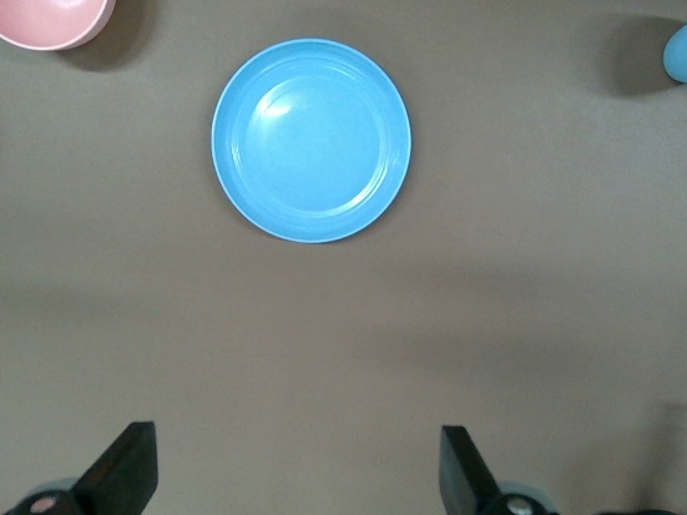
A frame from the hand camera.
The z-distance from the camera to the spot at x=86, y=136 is 50 cm.
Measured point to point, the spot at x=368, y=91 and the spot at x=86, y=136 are 30 cm apart.
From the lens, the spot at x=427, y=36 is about 48 cm away.
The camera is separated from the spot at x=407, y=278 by 53 cm.
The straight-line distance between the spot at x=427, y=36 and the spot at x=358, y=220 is 20 cm.
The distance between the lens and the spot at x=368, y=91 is 48 cm.
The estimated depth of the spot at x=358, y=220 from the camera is 50 cm.
